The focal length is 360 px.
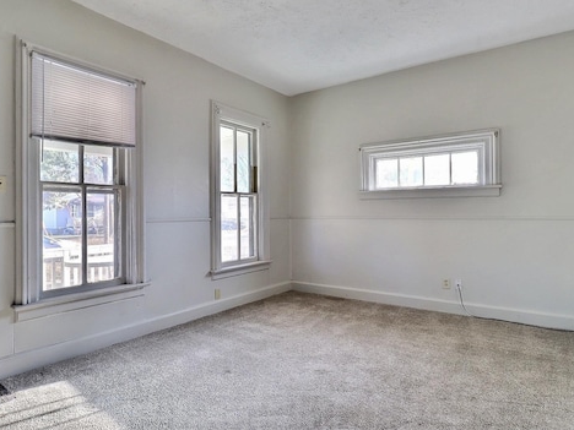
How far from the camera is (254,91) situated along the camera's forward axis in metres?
4.44

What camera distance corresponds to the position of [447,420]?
74.1 inches

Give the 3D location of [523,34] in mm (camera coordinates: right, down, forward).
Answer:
(2136, -1634, 3426)

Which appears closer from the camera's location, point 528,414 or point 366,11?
point 528,414

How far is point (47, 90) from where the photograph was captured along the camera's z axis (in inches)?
98.1

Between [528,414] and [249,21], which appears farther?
[249,21]

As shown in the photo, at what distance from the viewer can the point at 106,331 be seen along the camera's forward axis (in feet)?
9.30

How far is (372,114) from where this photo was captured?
4.38 m

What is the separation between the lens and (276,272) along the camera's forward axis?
478cm

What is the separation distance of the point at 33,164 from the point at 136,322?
149 cm

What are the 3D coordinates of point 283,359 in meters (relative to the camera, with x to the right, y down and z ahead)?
(-0.03, 1.07, 2.66)

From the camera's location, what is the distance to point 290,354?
108 inches

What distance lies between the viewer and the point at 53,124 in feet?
8.23

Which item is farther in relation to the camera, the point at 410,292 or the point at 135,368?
the point at 410,292

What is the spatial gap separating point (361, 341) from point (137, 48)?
3153mm

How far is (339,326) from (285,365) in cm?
103

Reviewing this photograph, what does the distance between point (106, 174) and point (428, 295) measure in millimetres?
3453

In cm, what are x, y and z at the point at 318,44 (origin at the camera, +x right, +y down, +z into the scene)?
(29, -162, 349)

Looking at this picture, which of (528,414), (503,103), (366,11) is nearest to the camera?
(528,414)

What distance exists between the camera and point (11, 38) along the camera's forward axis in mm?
2349

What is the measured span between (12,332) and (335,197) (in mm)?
3528

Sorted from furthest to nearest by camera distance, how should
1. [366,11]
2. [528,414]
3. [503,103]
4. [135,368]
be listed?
[503,103]
[366,11]
[135,368]
[528,414]

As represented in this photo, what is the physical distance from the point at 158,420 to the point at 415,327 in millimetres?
2438
